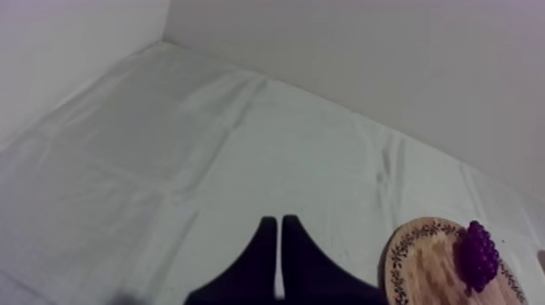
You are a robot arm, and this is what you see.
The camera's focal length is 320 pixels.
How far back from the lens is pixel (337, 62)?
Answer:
23.5 in
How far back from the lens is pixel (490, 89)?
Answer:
20.7 in
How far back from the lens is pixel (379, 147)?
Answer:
21.9 in
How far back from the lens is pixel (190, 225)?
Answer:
12.8 in
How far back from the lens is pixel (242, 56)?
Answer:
25.3 in
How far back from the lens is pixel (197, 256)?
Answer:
11.7 in
